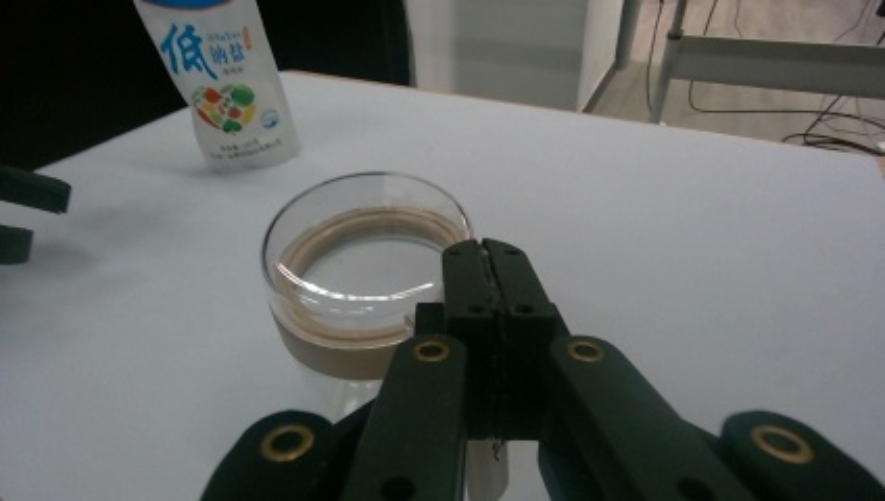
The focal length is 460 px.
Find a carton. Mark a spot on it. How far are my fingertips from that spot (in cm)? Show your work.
Where the fingertips would meet: pixel (477, 276), depth ≈ 11.2 cm
Carton: pixel (224, 86), depth ≈ 38.0 cm
Ahead = object depth - fingertip depth = 38.0 - 11.2 = 26.8 cm
Right of the fingertips ≈ -19.2 cm
Down from the fingertips ≈ -14.4 cm
Distance = sqrt(ahead^2 + right^2 + down^2) = sqrt(26.8^2 + (-19.2)^2 + (-14.4)^2) = 36.0 cm
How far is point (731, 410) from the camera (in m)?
0.216
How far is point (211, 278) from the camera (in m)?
0.314
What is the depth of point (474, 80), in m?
1.863
